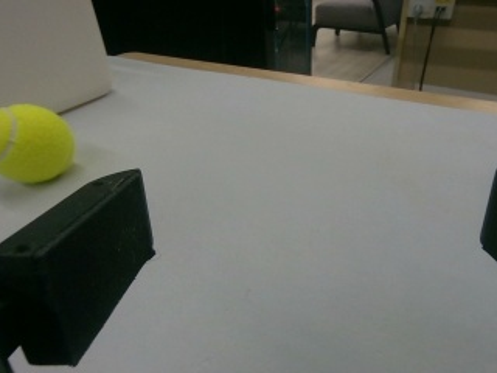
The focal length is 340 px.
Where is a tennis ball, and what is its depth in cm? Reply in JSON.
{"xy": [25, 140], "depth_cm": 26.3}
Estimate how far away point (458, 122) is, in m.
0.370
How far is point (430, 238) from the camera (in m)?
0.226
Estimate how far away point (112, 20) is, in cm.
104.3
